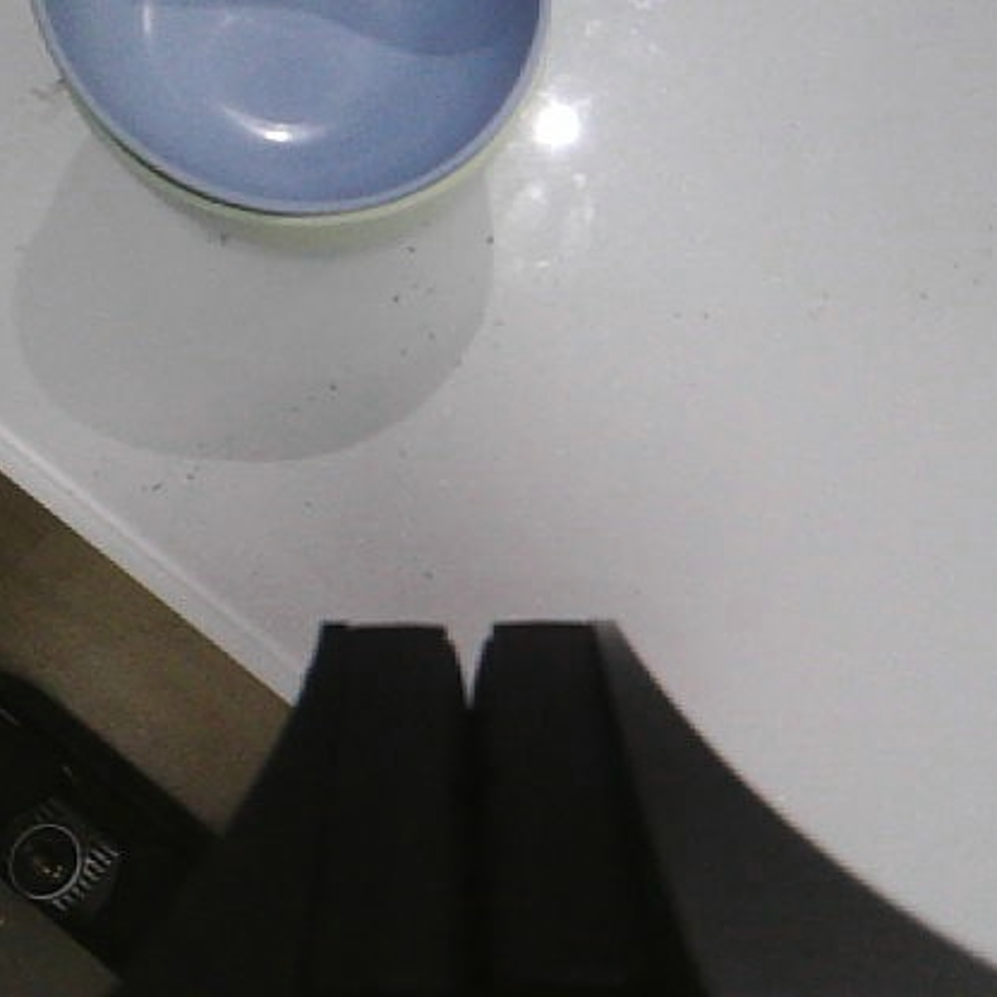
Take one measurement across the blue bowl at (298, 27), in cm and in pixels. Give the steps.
Real span ~ 13.0 cm
Edges: (41, 31), (540, 31)
Span in pixels = 540 - 41 = 499 px
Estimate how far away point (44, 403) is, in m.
0.342
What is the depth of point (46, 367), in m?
0.345
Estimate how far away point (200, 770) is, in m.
0.998
